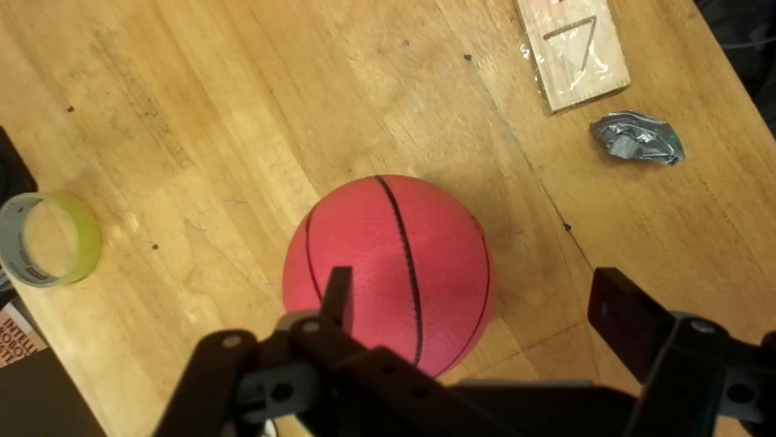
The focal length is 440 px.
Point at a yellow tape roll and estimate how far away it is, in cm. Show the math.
Location: (87, 237)
Edge pixels: (51, 192), (51, 286)
Apparent size = 286 − 192 = 94 px
True size ≈ 8.6 cm
Depth = focal length × true size / apparent size = 440 × 8.6 / 94 = 40.3 cm
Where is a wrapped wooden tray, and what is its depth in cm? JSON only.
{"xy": [584, 85], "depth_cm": 30.3}
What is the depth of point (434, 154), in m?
0.34
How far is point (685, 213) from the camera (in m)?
0.31
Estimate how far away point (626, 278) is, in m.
0.14
